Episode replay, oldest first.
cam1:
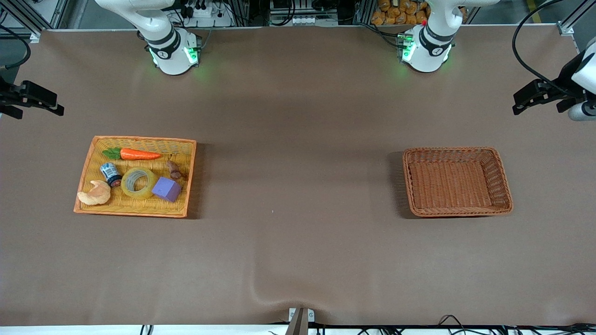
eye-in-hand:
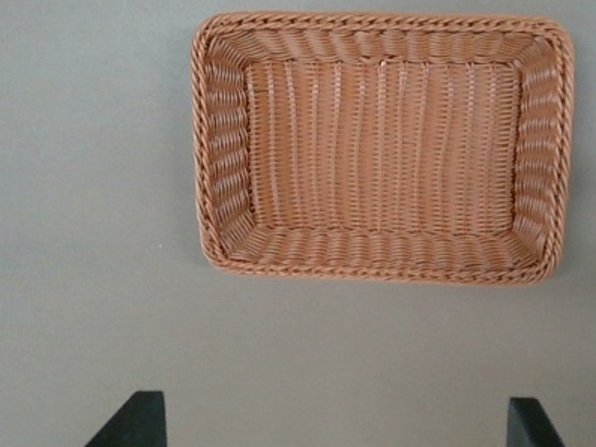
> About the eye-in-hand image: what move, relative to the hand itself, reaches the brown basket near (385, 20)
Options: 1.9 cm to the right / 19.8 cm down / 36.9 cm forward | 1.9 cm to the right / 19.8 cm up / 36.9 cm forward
1.9 cm to the right / 19.8 cm up / 36.9 cm forward
